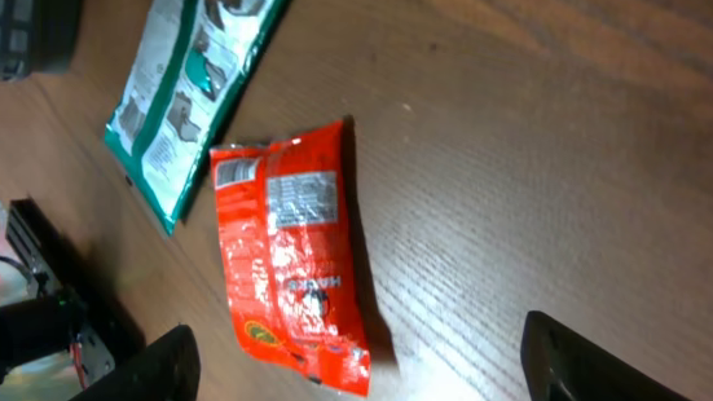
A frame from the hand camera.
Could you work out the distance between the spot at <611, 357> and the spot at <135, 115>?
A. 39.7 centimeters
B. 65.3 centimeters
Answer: A
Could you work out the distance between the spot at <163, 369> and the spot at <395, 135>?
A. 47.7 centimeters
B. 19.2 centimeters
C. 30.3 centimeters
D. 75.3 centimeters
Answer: B
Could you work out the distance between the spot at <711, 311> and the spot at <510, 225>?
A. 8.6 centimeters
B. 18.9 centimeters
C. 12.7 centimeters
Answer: A
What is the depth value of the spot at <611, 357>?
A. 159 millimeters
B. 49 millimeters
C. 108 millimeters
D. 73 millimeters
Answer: D
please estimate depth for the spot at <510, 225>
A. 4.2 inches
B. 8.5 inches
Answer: B
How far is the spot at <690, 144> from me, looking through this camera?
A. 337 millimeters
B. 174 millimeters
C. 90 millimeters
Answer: B
